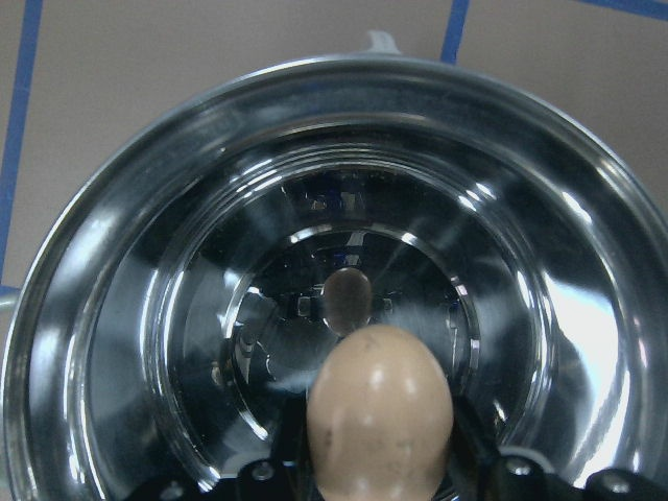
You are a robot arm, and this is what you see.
The spot at pixel column 212, row 263 — depth? (Unit: centimeters) Round it. Don't use digits.
Answer:
Twenty-three centimetres.
The spot at pixel column 634, row 71 — depth? (Unit: centimeters) Round it. Don't use digits.
Answer:
Twenty-nine centimetres.
The spot at pixel column 450, row 143 — depth? (Unit: centimeters) Round it. Don't use digits.
Answer:
Eighteen centimetres.
The spot at pixel column 380, row 396 — depth? (Unit: centimeters) Round it. Don't use digits.
Answer:
Twelve centimetres.
